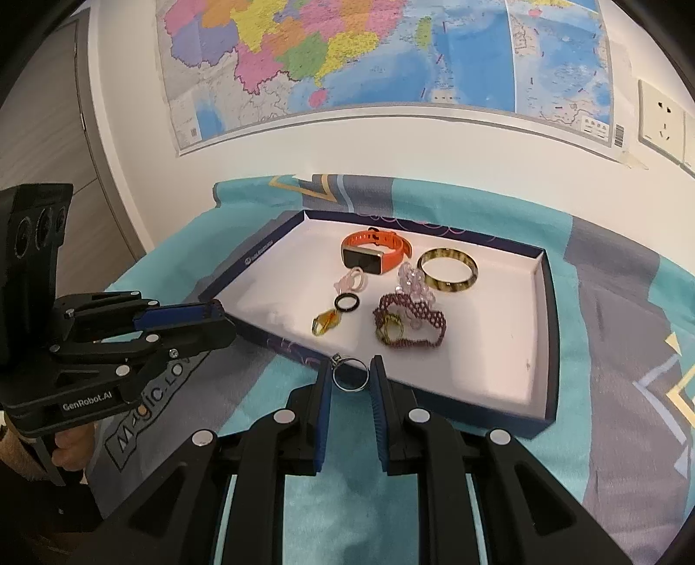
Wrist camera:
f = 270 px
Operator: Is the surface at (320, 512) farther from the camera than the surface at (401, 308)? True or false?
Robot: false
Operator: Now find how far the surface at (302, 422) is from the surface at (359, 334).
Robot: 5.2 inches
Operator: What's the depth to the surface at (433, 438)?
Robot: 2.6 inches
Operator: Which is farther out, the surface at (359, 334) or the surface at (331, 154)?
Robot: the surface at (331, 154)
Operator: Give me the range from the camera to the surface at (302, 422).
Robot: 3.1 inches
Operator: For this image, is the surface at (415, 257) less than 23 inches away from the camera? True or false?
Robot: true
